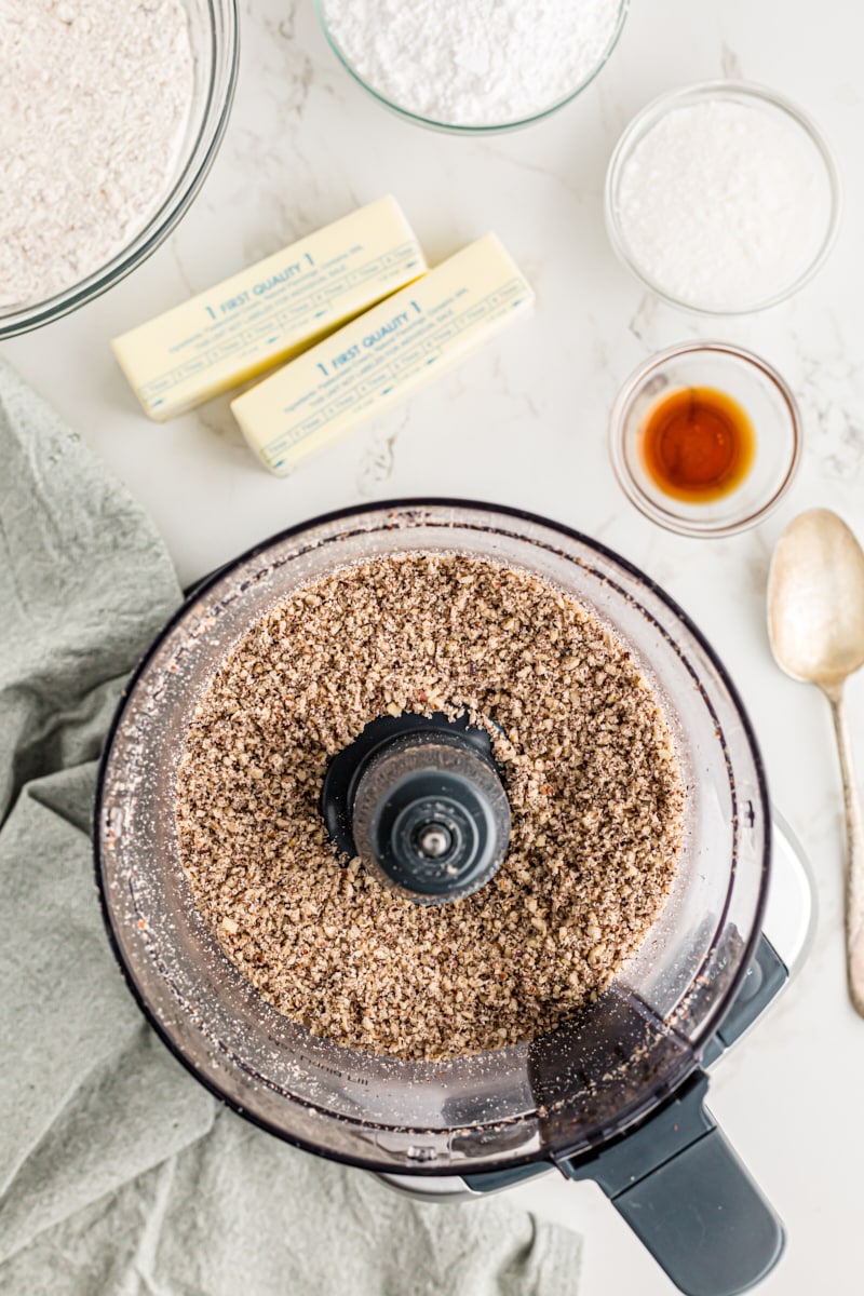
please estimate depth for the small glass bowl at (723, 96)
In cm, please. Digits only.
66.6
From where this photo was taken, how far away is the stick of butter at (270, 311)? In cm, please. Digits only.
64.6
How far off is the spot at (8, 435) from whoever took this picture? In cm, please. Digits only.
64.1
